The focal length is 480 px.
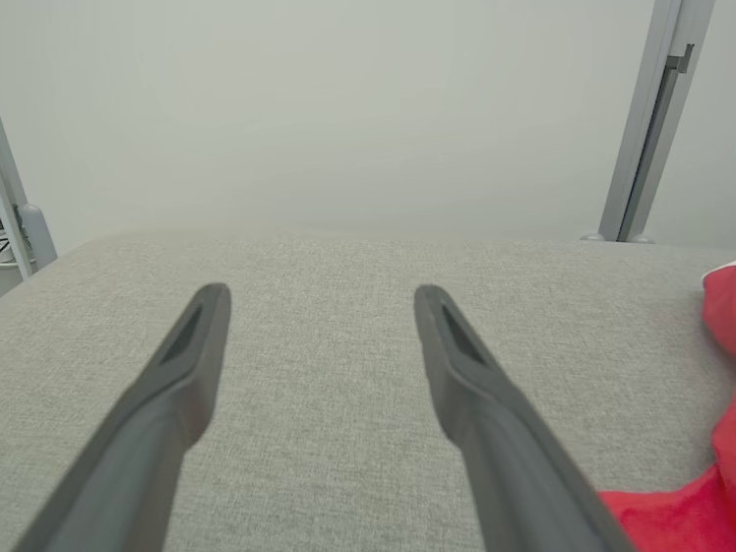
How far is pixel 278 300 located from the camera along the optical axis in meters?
0.34

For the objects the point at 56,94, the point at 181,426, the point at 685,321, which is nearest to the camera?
the point at 181,426

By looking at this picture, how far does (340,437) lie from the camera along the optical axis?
0.785ft

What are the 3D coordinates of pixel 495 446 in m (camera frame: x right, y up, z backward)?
(0.019, -0.025, -0.073)

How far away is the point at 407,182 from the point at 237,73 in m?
0.29

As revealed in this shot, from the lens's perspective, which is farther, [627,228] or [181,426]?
[627,228]

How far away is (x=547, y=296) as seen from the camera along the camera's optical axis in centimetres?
34.8

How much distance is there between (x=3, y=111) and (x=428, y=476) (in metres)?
0.91

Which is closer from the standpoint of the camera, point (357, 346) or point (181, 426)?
point (181, 426)

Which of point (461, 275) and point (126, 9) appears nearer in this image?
point (461, 275)

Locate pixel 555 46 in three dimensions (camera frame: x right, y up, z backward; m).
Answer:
(0.238, 0.292, -0.617)

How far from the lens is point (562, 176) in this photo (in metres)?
0.70

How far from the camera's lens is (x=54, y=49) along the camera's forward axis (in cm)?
69.0

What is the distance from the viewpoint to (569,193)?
708mm

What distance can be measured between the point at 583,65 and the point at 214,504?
0.65m

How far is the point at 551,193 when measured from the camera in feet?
2.33

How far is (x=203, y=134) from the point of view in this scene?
73.1 centimetres

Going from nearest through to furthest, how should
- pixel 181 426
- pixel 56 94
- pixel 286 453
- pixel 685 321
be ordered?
1. pixel 181 426
2. pixel 286 453
3. pixel 685 321
4. pixel 56 94

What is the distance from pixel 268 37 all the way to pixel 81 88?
1.055ft

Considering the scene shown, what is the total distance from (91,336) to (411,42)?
53.2 centimetres

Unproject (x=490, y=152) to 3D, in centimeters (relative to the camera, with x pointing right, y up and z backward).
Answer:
(17.4, 17.6, -69.2)

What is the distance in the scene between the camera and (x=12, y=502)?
0.678ft

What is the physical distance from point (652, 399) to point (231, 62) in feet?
2.14
